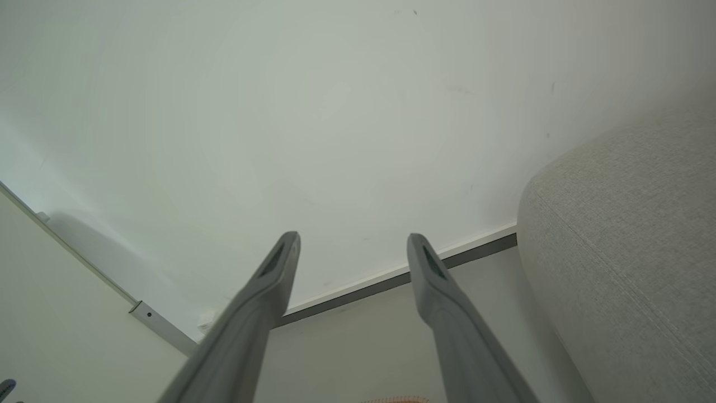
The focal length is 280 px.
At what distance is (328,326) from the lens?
2.877 feet

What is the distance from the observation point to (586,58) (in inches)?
19.30

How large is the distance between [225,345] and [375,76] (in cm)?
58.5

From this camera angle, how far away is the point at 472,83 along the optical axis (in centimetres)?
53.5

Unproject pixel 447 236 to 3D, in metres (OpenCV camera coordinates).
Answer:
(0.250, 0.038, 0.735)

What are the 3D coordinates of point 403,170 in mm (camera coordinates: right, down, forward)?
(114, -123, 647)

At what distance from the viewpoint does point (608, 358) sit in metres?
0.232

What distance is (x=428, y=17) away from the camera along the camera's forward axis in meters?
0.485

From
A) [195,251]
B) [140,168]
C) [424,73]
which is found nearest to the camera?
[424,73]

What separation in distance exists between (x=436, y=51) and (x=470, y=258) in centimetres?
52.3

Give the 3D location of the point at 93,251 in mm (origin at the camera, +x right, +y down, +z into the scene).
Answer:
(-878, 97, 894)

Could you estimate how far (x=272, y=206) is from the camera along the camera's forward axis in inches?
28.94

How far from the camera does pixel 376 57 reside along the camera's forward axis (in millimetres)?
528

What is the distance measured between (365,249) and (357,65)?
1.508 ft

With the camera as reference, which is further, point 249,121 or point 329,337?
point 329,337

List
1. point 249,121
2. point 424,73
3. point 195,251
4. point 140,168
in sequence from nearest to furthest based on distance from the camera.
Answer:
point 424,73
point 249,121
point 140,168
point 195,251

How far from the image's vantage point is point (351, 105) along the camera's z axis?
580mm

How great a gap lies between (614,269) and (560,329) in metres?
0.157

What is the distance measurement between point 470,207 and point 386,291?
366mm

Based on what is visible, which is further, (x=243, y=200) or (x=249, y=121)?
(x=243, y=200)

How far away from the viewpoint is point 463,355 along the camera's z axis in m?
0.065

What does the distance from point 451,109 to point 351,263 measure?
488 millimetres

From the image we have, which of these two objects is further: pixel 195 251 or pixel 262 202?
pixel 195 251
